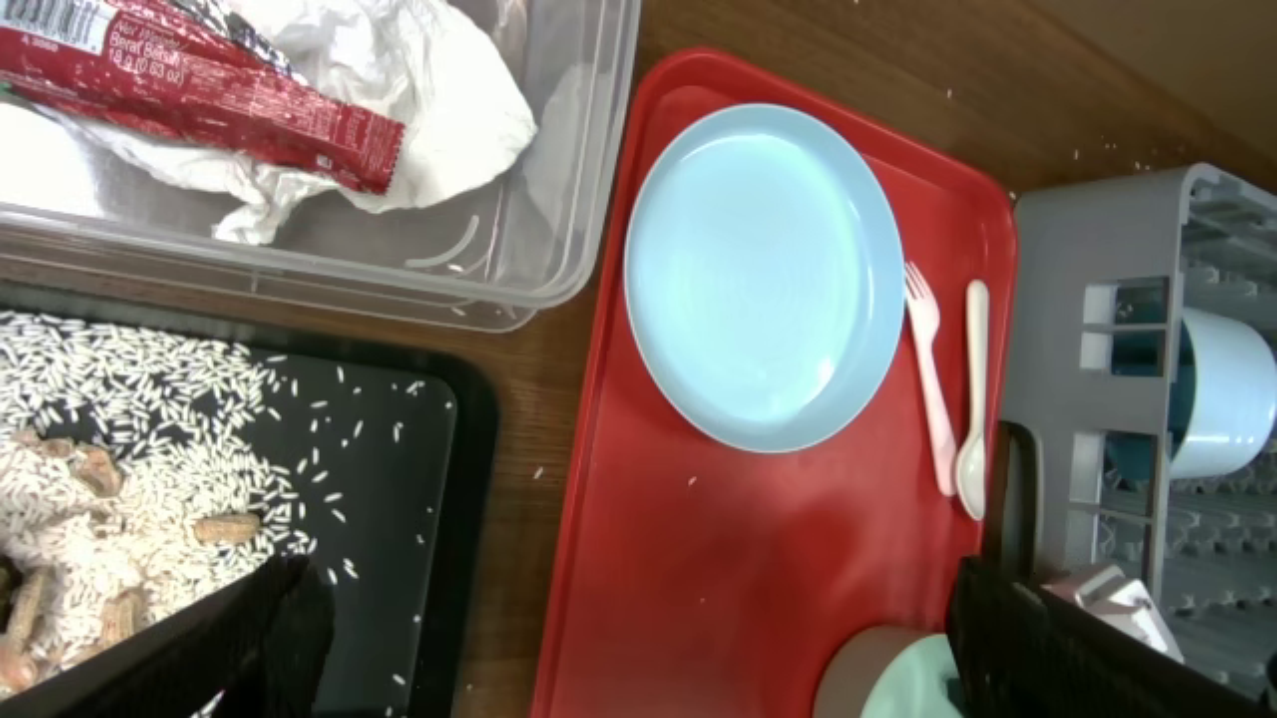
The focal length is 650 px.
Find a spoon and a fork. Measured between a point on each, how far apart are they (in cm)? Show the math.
Spoon: at (968, 467), depth ≈ 42.0 cm
Fork: at (924, 310), depth ≈ 40.9 cm
Gap across the image ≈ 10.7 cm
Depth gap = 42.0 − 40.9 = 1.1 cm
Total distance = √(gap across the image² + depth gap²) = √(10.7² + 1.1²) = 10.8 cm
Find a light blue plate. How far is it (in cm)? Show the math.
Location: (765, 260)
Edges: (764, 106), (764, 451)
Apparent span = 451 − 106 = 345 px
Actual span ≈ 18.4 cm
Depth = focal length × actual span ÷ apparent span = 650 × 18.4 ÷ 345 = 34.7 cm
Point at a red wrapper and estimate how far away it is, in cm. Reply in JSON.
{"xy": [112, 60], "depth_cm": 20.3}
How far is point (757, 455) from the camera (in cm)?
36.4
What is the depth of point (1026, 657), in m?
0.075
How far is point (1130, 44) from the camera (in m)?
0.528
